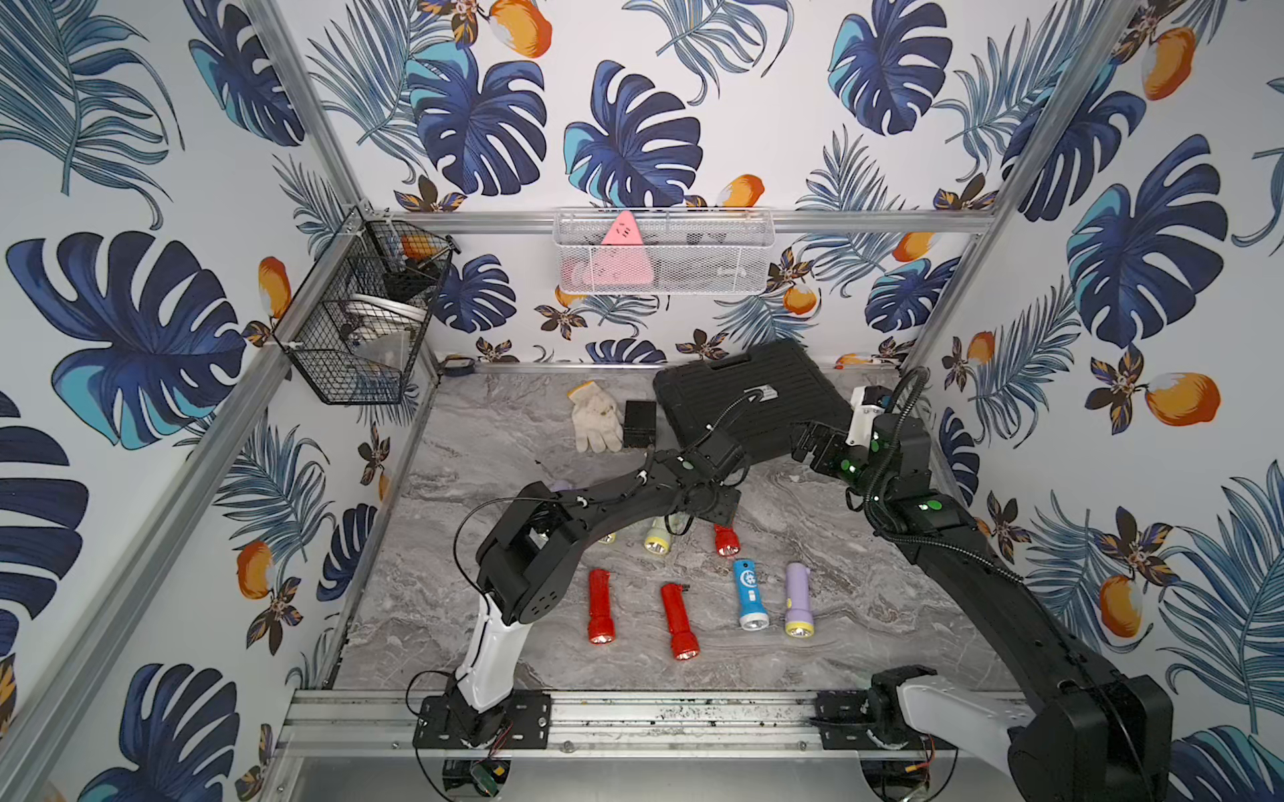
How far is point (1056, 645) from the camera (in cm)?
44.0
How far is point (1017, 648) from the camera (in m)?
0.457
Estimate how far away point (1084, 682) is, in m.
0.413
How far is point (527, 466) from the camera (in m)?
1.070
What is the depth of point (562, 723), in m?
0.774
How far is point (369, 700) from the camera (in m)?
0.793
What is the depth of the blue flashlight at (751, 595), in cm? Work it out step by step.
True size ~ 11.9 cm
Edges: (746, 559), (756, 631)
Size in pixels = sqrt((756 - 746)**2 + (631 - 559)**2) = 73 px
Focal length ~ 500 px
Distance from the camera = focal length * true size / size in pixels = 500 * 11.9 / 73 = 81.5 cm
